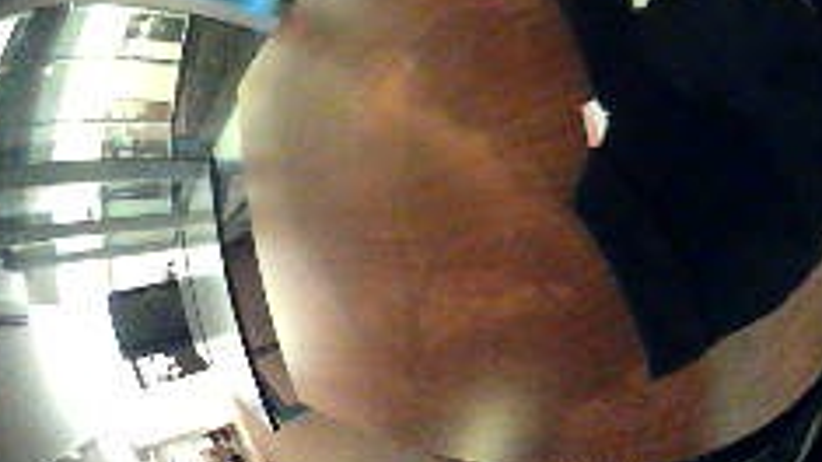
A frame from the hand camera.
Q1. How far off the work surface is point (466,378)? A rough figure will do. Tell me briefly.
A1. It's 0 cm up.

